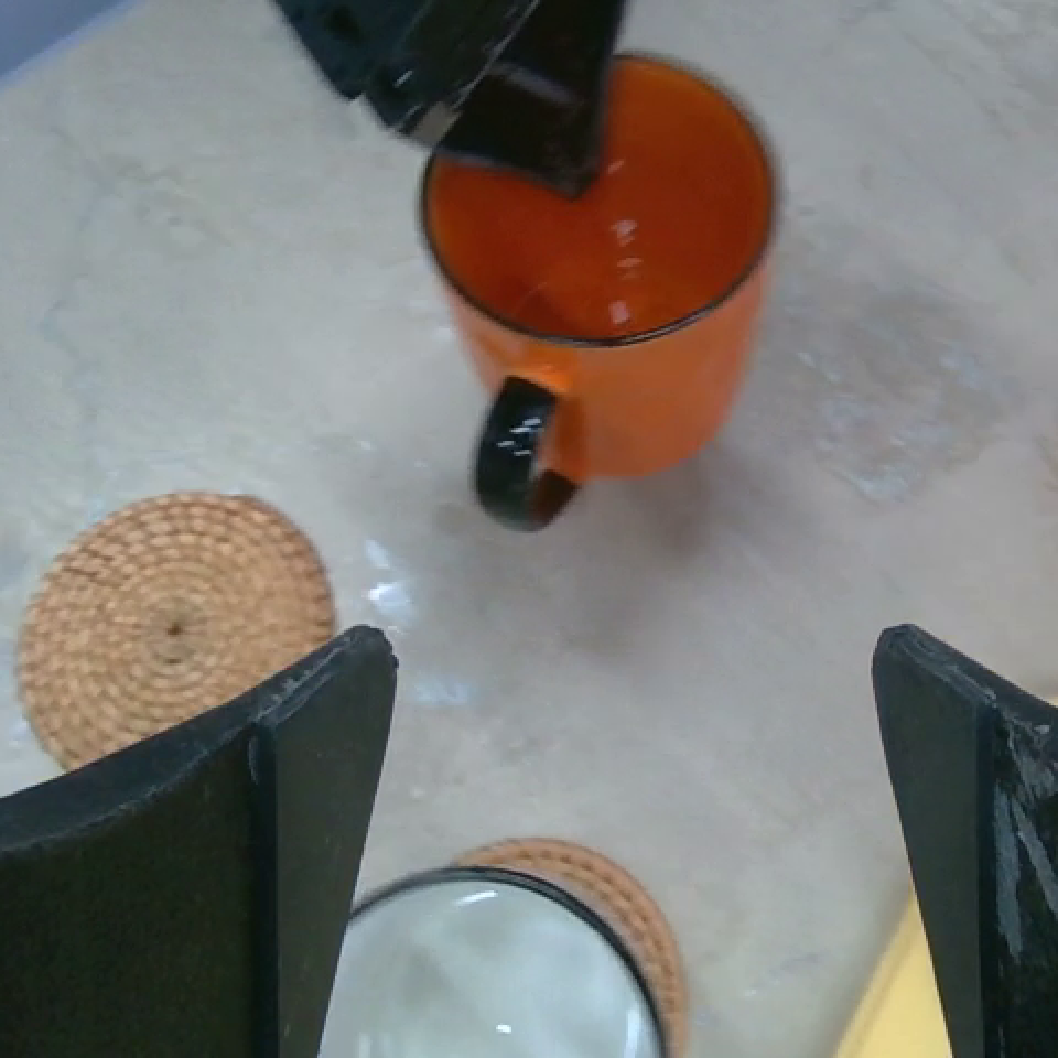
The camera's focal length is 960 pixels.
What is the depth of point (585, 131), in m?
0.25
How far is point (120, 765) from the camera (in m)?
0.09
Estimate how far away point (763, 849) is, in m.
0.31
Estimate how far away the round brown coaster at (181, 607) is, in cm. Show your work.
Real size ~ 10.6 cm
Edges: (18, 673), (311, 545)
Size in the image = sqrt((311 - 18)**2 + (673 - 545)**2) = 320 px
Distance from the camera = focal length * real size / size in the image = 960 * 10.6 / 320 = 31.8 cm
